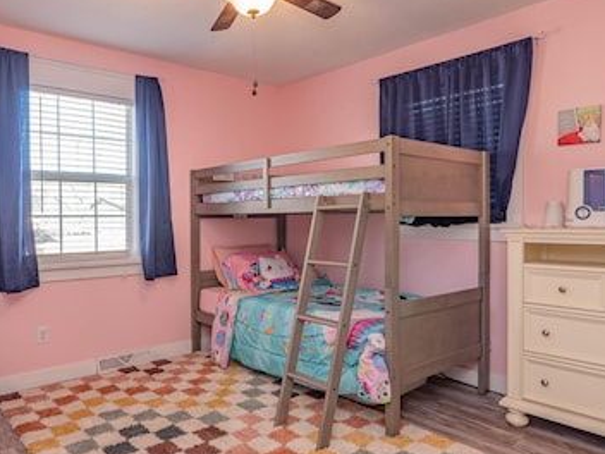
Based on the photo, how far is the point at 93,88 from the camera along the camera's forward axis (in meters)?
3.38

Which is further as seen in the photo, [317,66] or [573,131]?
[317,66]

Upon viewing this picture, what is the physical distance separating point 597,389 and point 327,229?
2.19 m

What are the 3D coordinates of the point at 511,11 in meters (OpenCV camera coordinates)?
(1.23, -1.30, 3.21)

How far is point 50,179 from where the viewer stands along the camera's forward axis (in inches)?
128

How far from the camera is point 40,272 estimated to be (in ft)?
10.3

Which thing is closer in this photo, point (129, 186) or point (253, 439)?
point (253, 439)

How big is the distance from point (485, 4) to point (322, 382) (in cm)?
235

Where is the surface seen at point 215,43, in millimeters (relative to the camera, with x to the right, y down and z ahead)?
(-621, -1270, 3445)

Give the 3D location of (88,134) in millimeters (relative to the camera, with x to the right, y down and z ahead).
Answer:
(-1538, -656, 3421)

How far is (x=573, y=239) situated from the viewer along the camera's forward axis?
260 cm

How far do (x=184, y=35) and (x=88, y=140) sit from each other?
100 centimetres

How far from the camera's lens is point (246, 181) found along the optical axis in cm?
344

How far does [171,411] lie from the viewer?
275cm

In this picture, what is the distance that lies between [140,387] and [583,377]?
8.10 feet

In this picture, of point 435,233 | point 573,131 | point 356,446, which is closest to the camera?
point 356,446

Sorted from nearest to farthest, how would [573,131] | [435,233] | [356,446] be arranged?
[356,446] → [573,131] → [435,233]

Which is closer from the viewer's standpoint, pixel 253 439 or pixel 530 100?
pixel 253 439

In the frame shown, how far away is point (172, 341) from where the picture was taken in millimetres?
3838

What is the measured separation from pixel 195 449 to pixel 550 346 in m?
1.85

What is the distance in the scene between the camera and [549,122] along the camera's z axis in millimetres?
3112

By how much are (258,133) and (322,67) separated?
31.6 inches

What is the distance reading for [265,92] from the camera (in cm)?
461
